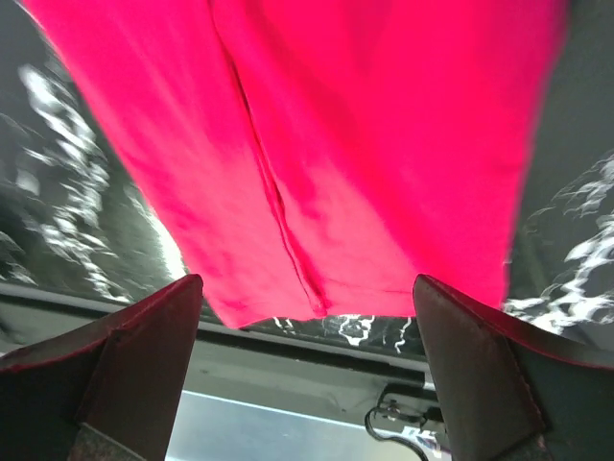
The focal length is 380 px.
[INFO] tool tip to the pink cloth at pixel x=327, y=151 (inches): 2.8
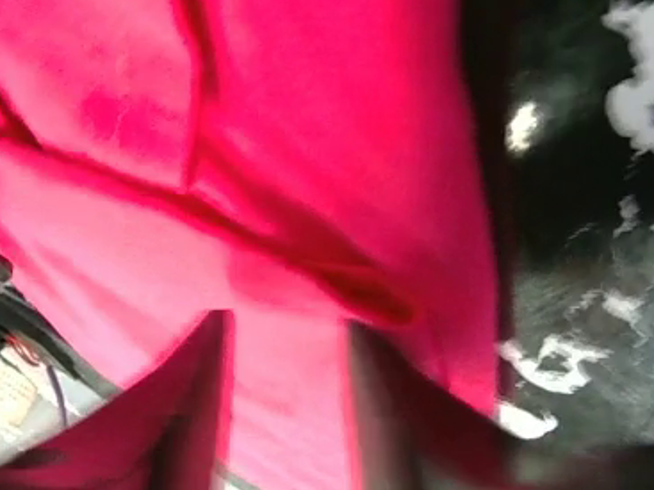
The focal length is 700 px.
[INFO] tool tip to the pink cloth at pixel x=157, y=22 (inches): 2.7
